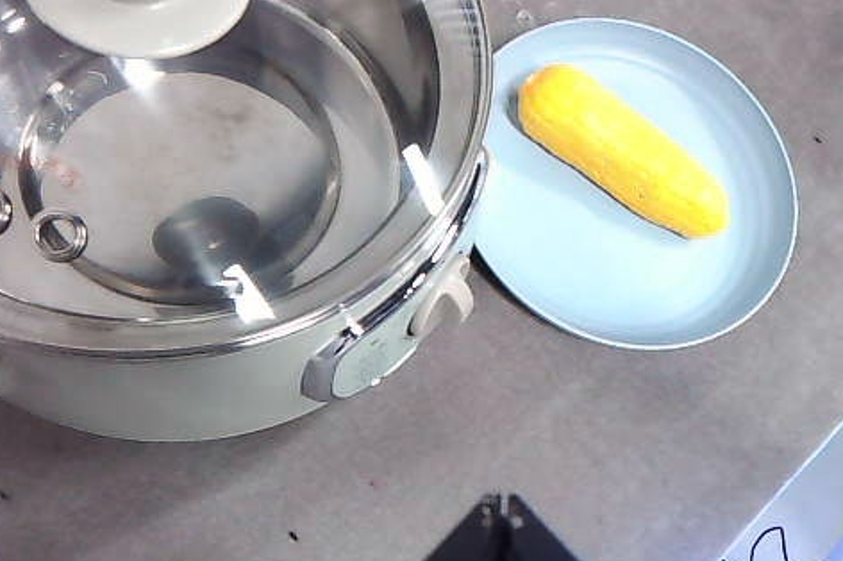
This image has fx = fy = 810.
Input: I'm about to grab the yellow-orange corn @ (x=618, y=147). How wide is it? Use a full sentence.
Output: The breadth of the yellow-orange corn @ (x=618, y=147) is about 44 mm.
Input: Between the light-blue plate @ (x=631, y=277) and the sage-green steamer @ (x=204, y=383), what's the distance? Use a full sentence.
Output: The actual distance between the light-blue plate @ (x=631, y=277) and the sage-green steamer @ (x=204, y=383) is close to 245 mm.
Input: Can you see whether the sage-green steamer @ (x=204, y=383) or the yellow-orange corn @ (x=618, y=147) is farther from the camera? Use a full sentence.
Output: Comparing the sage-green steamer @ (x=204, y=383) with the yellow-orange corn @ (x=618, y=147), the object at greater depth is the yellow-orange corn.
Input: How long is the yellow-orange corn @ (x=618, y=147), as best you can tell? Use a full sentence.
Output: In the real world, the longest dimension of the yellow-orange corn @ (x=618, y=147) is about 134 mm.
Input: What's the depth to the light-blue plate @ (x=631, y=277)? Use a full sentence.
Output: As far as I can tell, the light-blue plate @ (x=631, y=277) is 442 mm from the camera.
